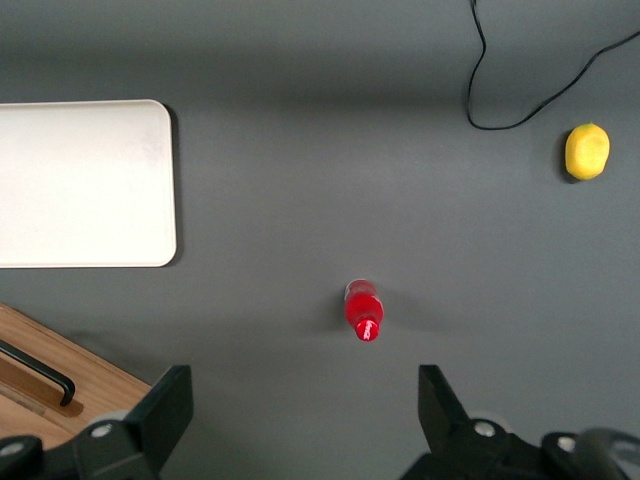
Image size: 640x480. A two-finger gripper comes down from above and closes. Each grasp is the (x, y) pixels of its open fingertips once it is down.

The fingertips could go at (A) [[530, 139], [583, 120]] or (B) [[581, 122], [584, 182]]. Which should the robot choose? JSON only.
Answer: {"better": "B", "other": "slips"}

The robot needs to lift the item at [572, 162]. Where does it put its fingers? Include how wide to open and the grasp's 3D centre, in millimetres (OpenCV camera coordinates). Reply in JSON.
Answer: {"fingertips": [[573, 124], [586, 182]], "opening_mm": 90, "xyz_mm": [388, -132, 582]}

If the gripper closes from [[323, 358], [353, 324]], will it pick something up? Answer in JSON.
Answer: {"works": false, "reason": "finger_hits_object"}

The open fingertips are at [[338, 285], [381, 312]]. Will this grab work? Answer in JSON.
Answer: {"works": false, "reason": "slips"}

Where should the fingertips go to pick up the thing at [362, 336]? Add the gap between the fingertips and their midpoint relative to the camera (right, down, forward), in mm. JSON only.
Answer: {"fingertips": [[343, 322], [388, 313]], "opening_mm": 56, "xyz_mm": [49, 95, 470]}

